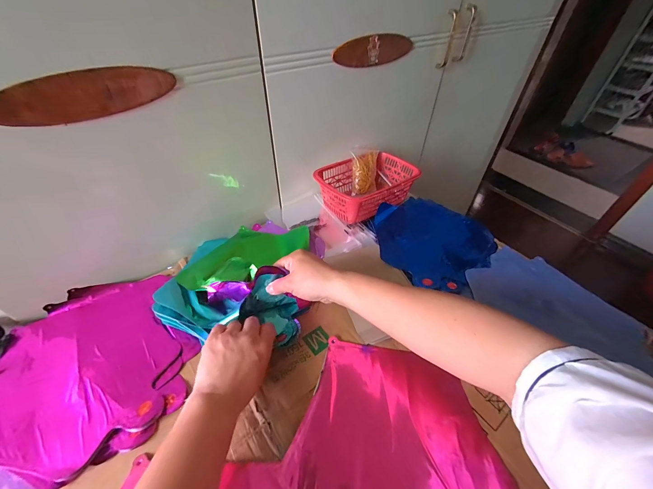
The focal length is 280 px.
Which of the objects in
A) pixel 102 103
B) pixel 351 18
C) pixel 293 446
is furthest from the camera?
pixel 351 18

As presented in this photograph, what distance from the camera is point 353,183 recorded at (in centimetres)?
64.9

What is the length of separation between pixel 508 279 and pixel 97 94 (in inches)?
26.43

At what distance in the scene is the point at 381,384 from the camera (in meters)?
0.361

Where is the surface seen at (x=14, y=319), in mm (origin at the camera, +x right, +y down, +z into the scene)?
(-453, 109, 408)

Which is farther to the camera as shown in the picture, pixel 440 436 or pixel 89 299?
pixel 89 299

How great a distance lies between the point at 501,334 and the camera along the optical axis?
0.821ft

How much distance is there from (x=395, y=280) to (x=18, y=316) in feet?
1.871

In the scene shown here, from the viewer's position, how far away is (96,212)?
0.533 metres

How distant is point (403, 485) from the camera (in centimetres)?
29.5

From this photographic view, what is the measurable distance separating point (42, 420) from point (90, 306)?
164 mm

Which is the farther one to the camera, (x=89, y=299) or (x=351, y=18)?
(x=351, y=18)

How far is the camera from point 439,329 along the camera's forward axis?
277 mm

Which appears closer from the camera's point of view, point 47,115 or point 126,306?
point 47,115

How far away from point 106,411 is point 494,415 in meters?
0.460

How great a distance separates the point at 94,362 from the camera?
1.213 feet

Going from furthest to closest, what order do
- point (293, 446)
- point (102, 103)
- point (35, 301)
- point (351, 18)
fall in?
point (351, 18)
point (35, 301)
point (102, 103)
point (293, 446)

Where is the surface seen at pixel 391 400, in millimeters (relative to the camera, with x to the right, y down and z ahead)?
(81, 195, 350)

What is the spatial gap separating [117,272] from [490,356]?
2.035 feet

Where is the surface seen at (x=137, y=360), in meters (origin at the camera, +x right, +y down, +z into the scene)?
(-0.251, 0.155, 0.373)

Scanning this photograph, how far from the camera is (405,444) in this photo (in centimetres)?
32.0

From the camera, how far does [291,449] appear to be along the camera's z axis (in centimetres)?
30.7

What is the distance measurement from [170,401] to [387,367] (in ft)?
0.904
